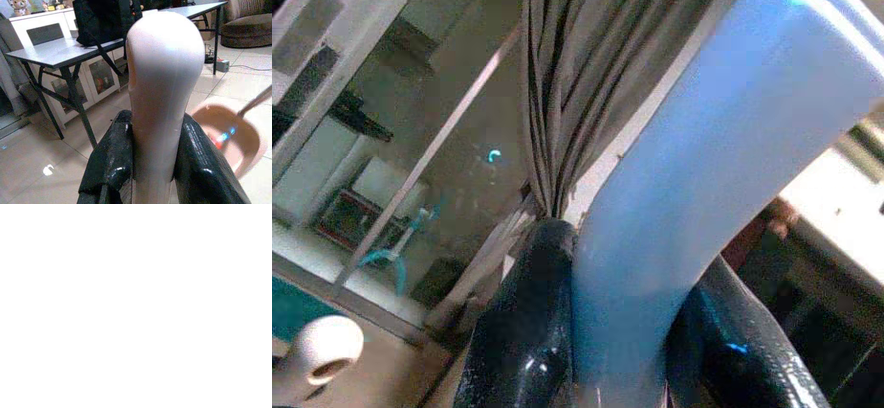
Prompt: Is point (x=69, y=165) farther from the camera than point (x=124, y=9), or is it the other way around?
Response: point (x=69, y=165)

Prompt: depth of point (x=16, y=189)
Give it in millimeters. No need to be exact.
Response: 930

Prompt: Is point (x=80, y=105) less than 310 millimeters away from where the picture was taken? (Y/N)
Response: N

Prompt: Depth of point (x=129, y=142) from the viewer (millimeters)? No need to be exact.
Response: 66

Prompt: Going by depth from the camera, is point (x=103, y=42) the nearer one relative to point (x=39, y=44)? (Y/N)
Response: Y

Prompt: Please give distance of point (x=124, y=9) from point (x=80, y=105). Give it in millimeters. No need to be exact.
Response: 409

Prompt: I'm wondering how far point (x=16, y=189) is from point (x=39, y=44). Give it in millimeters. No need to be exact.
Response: 826

